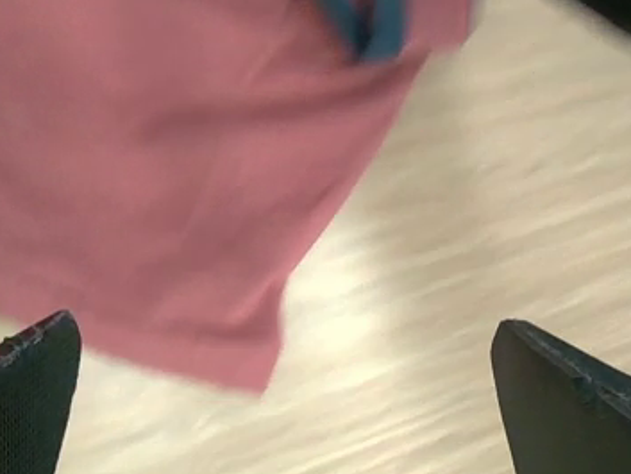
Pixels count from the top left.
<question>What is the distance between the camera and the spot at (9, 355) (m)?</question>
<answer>0.117 metres</answer>
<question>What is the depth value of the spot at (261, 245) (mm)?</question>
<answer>325 millimetres</answer>
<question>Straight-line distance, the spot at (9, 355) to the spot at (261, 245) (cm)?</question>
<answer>21.0 centimetres</answer>
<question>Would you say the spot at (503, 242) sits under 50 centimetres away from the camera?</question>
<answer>Yes</answer>
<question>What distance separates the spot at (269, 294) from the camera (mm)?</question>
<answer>328 millimetres</answer>
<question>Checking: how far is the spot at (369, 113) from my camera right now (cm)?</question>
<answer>33.6 centimetres</answer>
